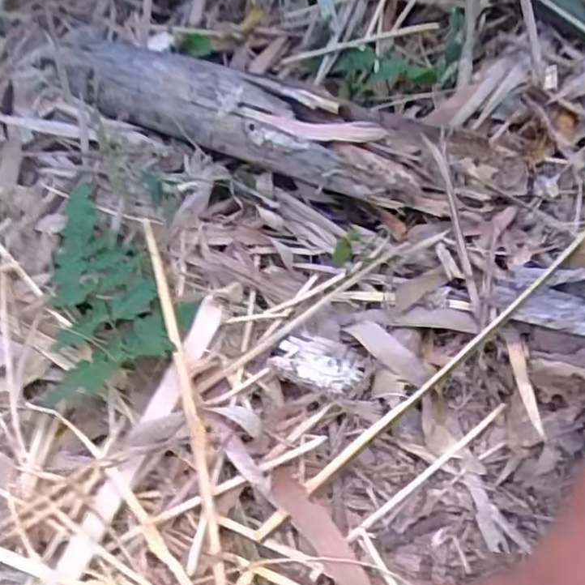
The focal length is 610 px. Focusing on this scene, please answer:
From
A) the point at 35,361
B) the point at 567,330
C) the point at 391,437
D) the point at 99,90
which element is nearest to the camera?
the point at 567,330

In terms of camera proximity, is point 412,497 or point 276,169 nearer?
point 412,497

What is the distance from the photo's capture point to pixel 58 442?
1.926ft

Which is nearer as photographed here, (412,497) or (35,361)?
(412,497)

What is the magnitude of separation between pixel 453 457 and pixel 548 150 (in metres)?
0.330

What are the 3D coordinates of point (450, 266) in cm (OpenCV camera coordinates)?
(15.3, -2.5, 58.6)

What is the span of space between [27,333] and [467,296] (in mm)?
451

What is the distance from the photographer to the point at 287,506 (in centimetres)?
51.2

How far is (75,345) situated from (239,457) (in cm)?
21.5

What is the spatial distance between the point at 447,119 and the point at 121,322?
0.412 metres

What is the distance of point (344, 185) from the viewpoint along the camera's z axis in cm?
61.5

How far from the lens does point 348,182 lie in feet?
2.006

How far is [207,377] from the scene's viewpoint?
58.6 cm

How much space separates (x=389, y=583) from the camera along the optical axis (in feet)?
1.621

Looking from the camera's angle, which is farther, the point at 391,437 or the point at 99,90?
the point at 99,90

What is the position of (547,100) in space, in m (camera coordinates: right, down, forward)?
(0.279, -0.210, 0.664)

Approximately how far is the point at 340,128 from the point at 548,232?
244 mm

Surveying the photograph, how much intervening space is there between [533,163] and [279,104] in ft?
0.917

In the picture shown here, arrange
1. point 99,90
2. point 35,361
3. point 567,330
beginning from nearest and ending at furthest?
1. point 567,330
2. point 35,361
3. point 99,90

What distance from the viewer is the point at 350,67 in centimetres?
81.0

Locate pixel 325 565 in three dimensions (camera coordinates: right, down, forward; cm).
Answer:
(2.7, 22.4, 50.0)

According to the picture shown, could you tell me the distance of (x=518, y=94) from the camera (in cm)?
67.0

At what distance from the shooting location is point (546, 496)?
1.701 feet
